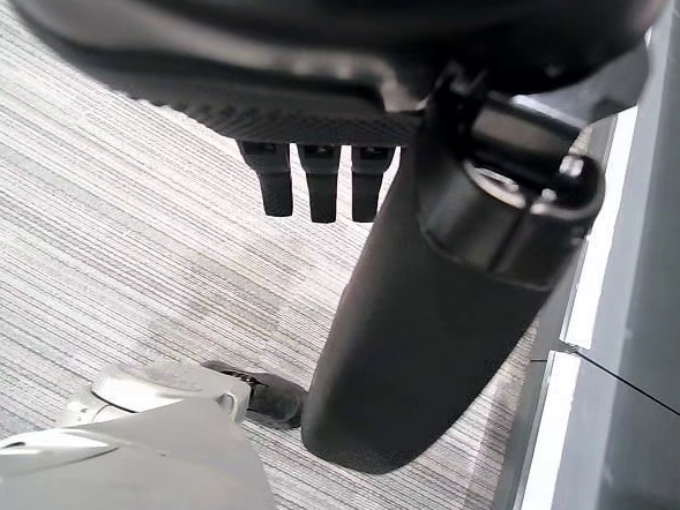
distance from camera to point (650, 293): 56 centimetres.
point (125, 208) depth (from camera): 56 centimetres.
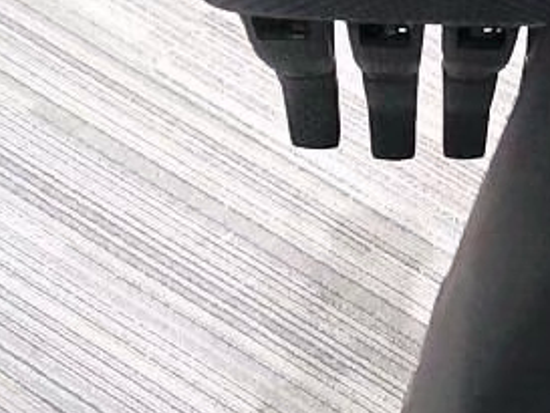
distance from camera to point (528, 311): 6 centimetres.
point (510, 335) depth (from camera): 7 centimetres.
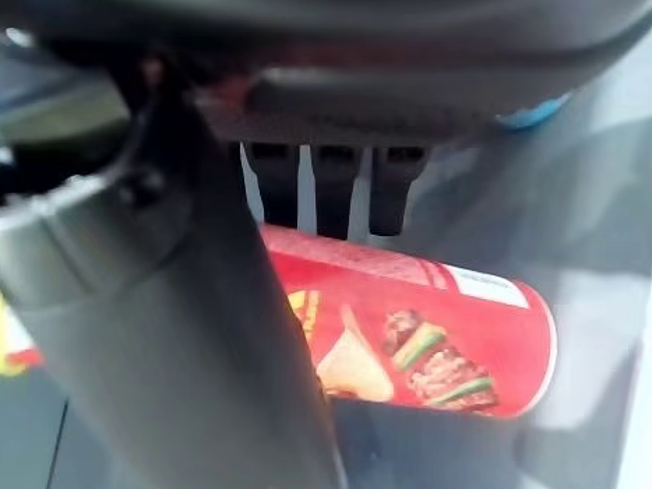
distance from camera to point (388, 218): 14 centimetres.
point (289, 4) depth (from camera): 4 centimetres.
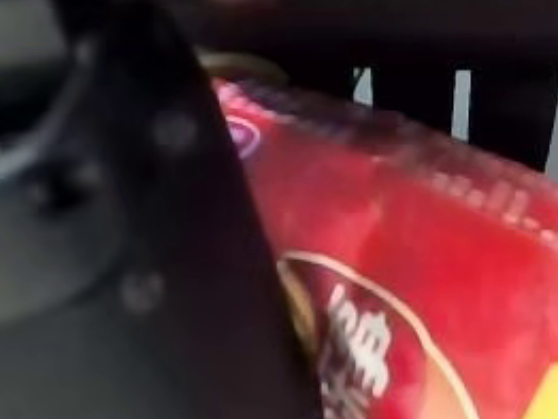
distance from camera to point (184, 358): 6 centimetres.
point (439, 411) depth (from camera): 7 centimetres.
